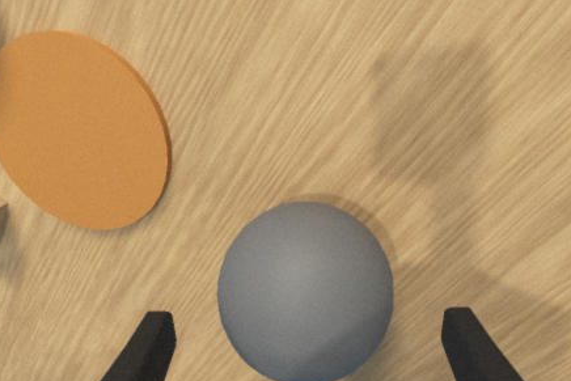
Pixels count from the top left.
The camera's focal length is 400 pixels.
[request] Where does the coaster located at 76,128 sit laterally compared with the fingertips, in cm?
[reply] 10.0 cm left
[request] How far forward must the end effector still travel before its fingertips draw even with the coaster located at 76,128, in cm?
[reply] approx. 7.8 cm
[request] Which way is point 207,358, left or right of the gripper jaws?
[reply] left
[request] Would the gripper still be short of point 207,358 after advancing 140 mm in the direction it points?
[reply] no
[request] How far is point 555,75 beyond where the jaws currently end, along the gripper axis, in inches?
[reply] approx. 1.8 in
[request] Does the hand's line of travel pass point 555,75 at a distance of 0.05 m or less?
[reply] no
